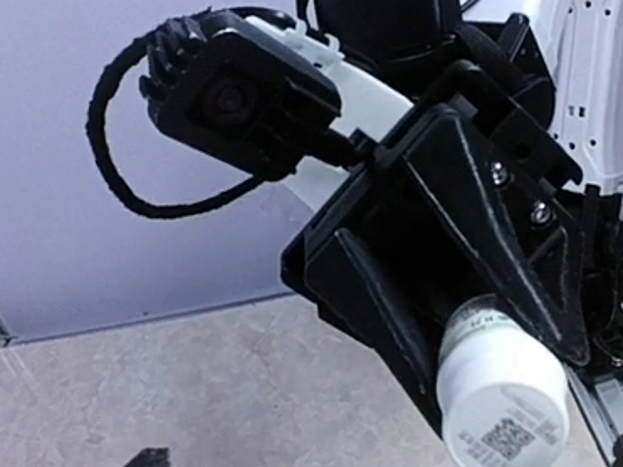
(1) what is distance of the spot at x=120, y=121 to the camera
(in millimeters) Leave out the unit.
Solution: 665
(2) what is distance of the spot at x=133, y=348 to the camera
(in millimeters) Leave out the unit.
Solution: 685
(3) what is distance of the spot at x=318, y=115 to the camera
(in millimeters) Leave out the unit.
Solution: 163
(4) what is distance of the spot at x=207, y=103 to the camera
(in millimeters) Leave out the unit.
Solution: 151
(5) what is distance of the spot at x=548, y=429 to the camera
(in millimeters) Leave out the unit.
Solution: 105
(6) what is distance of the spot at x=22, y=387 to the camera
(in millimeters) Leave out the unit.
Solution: 668
